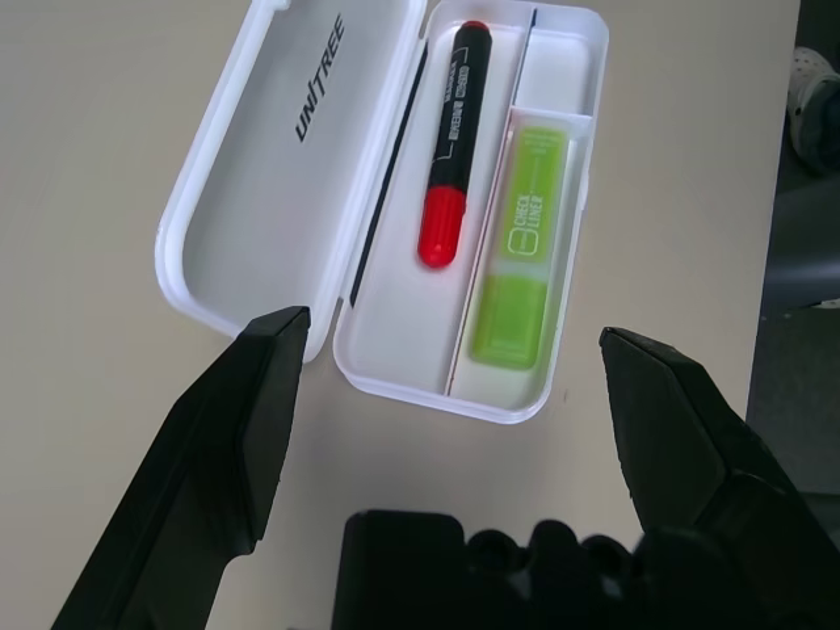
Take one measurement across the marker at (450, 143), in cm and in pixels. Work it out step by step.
Actual size: about 1.7 cm
Edges: (437, 141), (474, 148)
Apparent size = sqrt((474 - 437)^2 + (148 - 141)^2) = 38 px
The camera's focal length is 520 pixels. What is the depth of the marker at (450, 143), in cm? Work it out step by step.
Depth = focal length * actual size / apparent size = 520 * 1.7 / 38 = 23.3 cm
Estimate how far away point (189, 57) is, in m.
0.280
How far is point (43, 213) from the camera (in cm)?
25.5
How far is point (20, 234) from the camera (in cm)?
25.2
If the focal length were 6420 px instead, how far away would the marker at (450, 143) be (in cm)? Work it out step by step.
Depth = focal length * actual size / apparent size = 6420 * 1.7 / 38 = 287.2 cm
